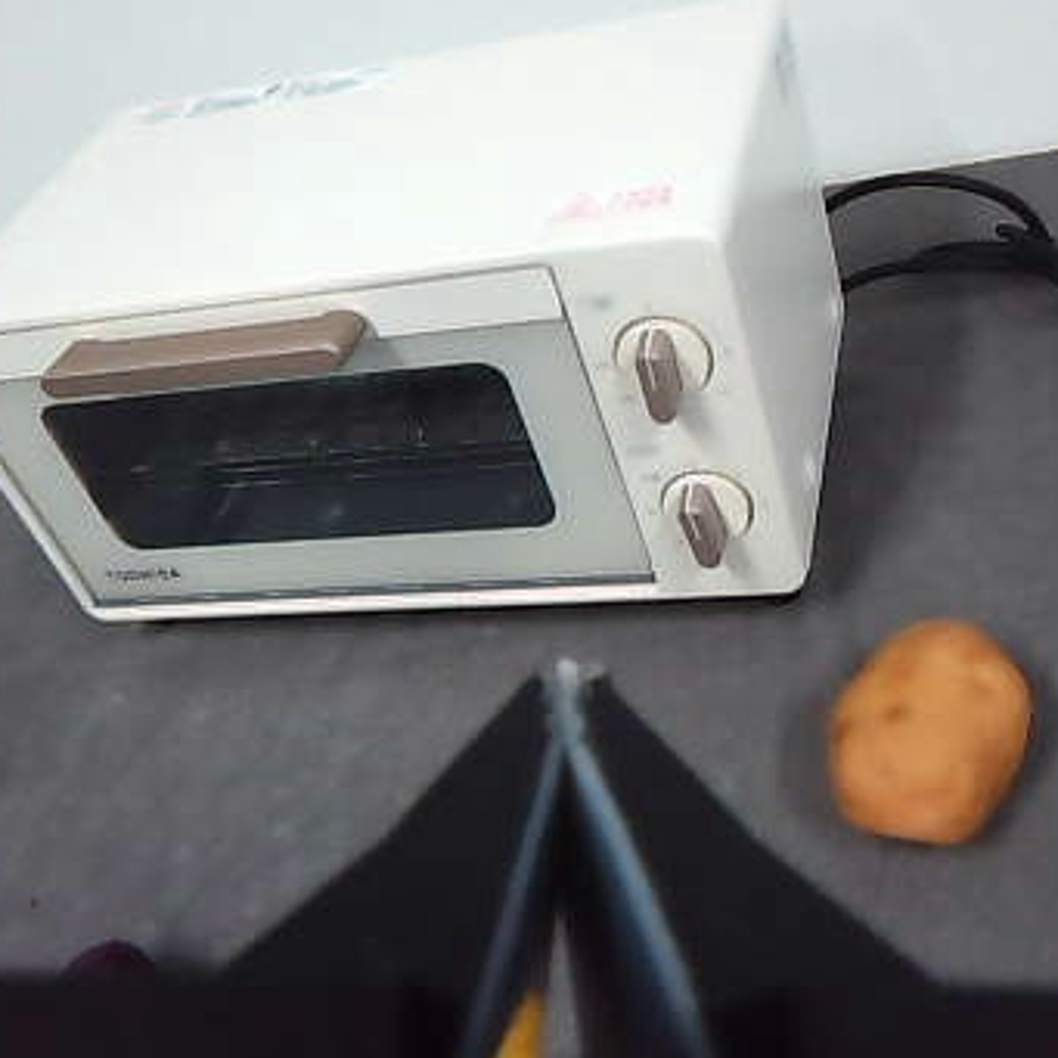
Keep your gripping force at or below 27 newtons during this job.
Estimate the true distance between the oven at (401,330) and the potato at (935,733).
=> approx 24.3 cm
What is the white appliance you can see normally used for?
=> It is a small oven, used for toasting, baking or heating food.
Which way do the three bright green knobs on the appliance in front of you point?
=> There are only two knobs, and they're brown.
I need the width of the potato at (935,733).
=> About 7.0 cm.
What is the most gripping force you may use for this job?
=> 27 newtons
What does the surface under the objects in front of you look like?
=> A plain dark grey surface
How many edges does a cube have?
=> A cube has twelve edges.
